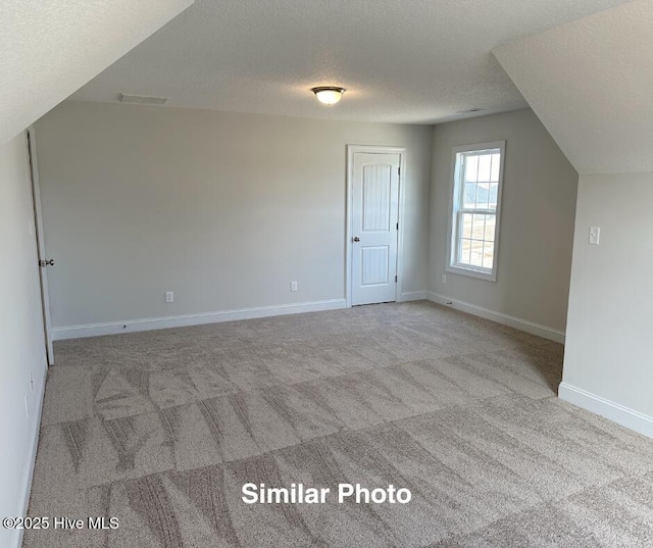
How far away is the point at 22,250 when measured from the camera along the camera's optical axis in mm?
3021

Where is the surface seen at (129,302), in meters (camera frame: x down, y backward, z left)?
(0.30, -5.03, 2.10)

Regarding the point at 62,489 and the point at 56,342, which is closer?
the point at 62,489

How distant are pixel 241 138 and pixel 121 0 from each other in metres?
3.98

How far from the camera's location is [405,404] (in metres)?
3.37

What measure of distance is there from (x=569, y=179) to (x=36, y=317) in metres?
4.80

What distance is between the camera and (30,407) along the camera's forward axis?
2.71 metres

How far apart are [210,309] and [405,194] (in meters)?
2.97

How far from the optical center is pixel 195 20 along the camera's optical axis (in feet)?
8.01

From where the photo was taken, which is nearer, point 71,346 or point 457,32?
point 457,32

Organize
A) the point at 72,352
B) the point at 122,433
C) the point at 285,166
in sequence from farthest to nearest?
the point at 285,166
the point at 72,352
the point at 122,433

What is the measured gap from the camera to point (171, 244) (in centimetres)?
514

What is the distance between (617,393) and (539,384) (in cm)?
67

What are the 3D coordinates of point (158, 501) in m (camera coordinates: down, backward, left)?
(1.10, -2.29, 0.81)

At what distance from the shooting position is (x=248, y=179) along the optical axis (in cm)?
539

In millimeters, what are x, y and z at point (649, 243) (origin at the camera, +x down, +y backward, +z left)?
(-190, -2932, -2004)

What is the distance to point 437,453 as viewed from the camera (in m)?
2.74

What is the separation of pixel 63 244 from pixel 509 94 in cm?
445

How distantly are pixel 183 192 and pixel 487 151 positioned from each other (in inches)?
138

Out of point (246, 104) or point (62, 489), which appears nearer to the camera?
point (62, 489)

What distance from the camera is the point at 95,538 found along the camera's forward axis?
6.73 ft

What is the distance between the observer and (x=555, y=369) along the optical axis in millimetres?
4043

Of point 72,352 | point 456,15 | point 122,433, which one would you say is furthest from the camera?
point 72,352
